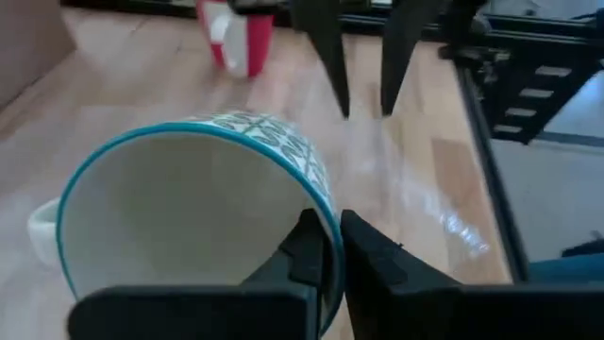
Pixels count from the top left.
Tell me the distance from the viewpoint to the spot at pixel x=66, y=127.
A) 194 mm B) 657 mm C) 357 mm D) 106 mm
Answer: C) 357 mm
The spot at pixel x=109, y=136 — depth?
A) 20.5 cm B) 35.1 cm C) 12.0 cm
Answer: B) 35.1 cm
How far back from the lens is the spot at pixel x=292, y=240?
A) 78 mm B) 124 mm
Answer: A) 78 mm
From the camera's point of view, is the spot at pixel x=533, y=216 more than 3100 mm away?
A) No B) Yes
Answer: A) No
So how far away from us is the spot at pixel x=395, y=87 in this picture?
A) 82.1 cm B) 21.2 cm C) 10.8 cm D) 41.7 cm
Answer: B) 21.2 cm
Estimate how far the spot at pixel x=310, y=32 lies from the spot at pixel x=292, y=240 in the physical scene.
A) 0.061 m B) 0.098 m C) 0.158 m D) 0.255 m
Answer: C) 0.158 m
